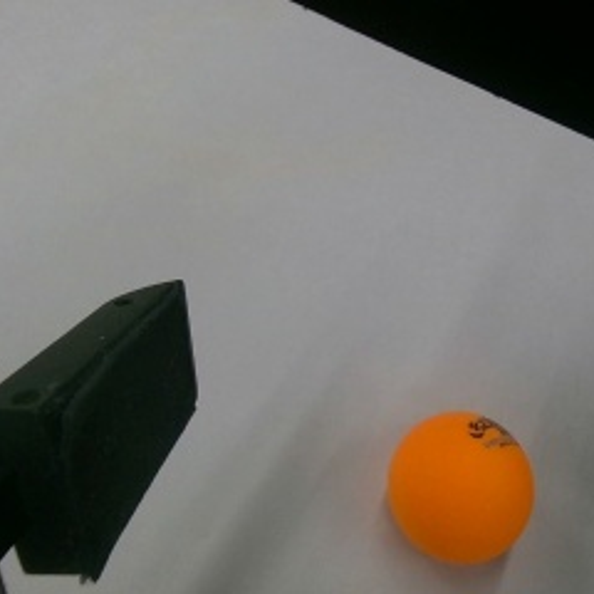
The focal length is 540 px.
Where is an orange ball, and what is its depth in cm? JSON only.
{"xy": [459, 469], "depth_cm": 13.4}
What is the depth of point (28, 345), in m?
0.166
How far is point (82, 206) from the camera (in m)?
0.201
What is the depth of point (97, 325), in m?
0.080
